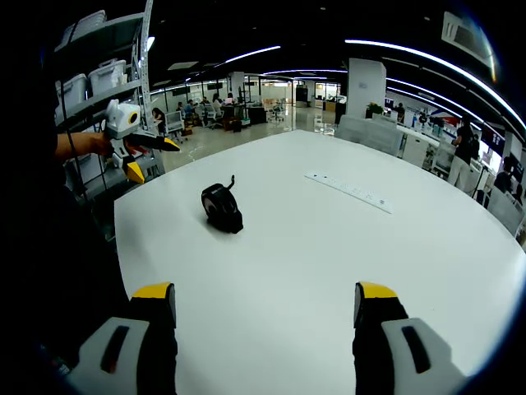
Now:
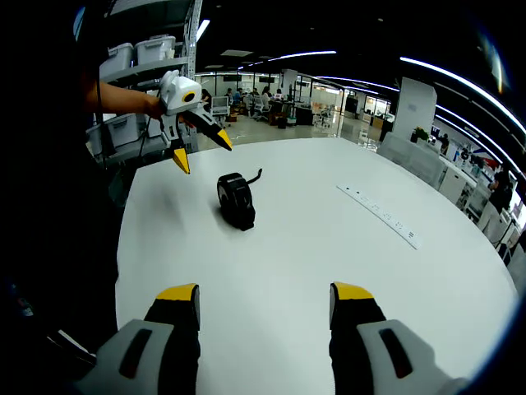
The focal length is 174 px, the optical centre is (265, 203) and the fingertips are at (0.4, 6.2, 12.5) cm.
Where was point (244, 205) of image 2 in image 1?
[232, 210]
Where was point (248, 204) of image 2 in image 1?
[235, 209]
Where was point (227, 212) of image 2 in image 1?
[216, 221]
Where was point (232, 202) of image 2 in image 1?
[220, 210]
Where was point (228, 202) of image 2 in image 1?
[216, 211]
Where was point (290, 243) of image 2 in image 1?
[279, 234]
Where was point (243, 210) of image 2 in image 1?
[231, 215]
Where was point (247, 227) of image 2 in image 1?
[237, 230]
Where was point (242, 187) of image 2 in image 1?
[226, 195]
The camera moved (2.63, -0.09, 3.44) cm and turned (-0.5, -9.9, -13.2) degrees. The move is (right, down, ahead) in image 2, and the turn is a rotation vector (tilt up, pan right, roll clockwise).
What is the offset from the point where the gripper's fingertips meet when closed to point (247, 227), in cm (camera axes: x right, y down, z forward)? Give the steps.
Match in image 1: (237, 230)
Lens distortion: small
With the camera's turn undone = (237, 230) rotated by (0.5, 9.9, 13.2) degrees = (262, 224)
Shift in x = 262 - 247 = 15 px
Pixels from centre = 262 - 265 = -3 px
Depth = (focal length * move right - pixels from centre * move ahead) / shift = (174 * 2.63 - (-3) * 3.44) / 15 = (457.62 - (-10.32)) / 15 = 467.94 / 15 = 31.2 cm
Right of the camera: about -3.4 cm
Down from the camera: about 4.5 cm
From the fingertips = (right, down, depth) - fingertips = (-3.4, 4.5, 31.2) - (0.4, 6.2, 12.5) = (-3.8, -1.7, 18.7) cm
Is that point where the fingertips would close? no
